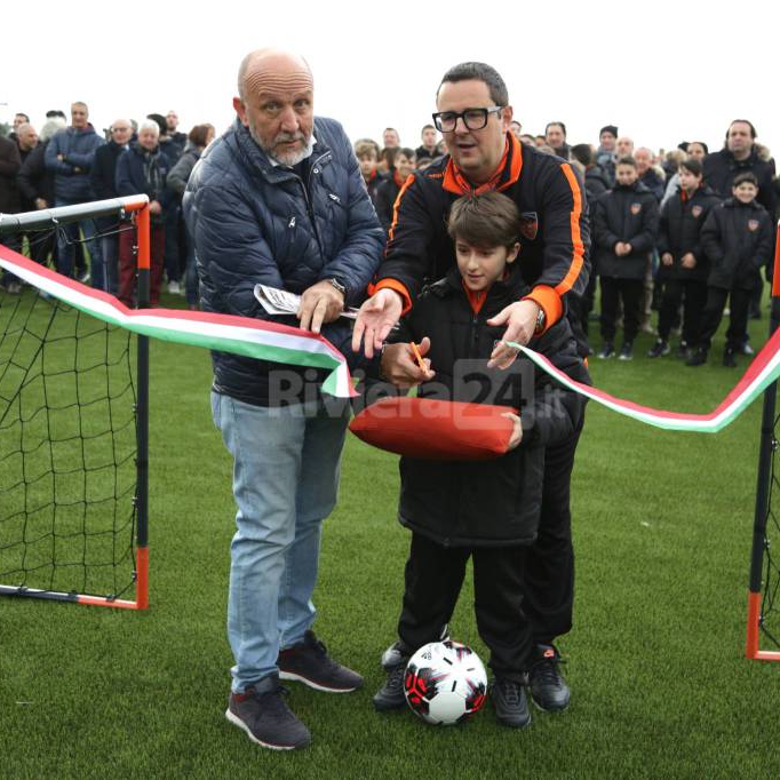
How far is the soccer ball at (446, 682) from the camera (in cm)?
300.2
